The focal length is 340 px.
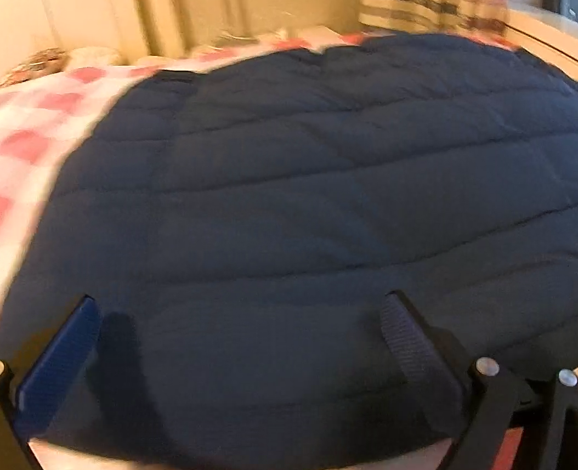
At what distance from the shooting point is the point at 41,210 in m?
0.154

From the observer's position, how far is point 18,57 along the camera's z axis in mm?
822

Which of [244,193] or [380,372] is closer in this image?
[380,372]

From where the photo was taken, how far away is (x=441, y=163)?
149mm

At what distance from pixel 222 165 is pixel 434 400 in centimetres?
13.2

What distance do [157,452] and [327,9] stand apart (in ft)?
4.312

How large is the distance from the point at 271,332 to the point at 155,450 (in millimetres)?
58

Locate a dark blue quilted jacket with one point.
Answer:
(323, 198)

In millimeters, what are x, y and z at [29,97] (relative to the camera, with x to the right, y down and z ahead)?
(-349, -183, 335)

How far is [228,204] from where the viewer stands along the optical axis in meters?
0.145

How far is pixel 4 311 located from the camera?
0.109 meters

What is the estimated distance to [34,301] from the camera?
0.376 feet

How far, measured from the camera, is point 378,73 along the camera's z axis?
0.203 m

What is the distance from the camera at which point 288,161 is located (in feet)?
0.506

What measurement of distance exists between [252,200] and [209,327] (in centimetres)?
5.7

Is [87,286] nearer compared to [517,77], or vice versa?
[87,286]

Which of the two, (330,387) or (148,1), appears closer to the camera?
(330,387)

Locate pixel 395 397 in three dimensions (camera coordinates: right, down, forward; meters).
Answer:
(0.036, 0.053, 0.098)
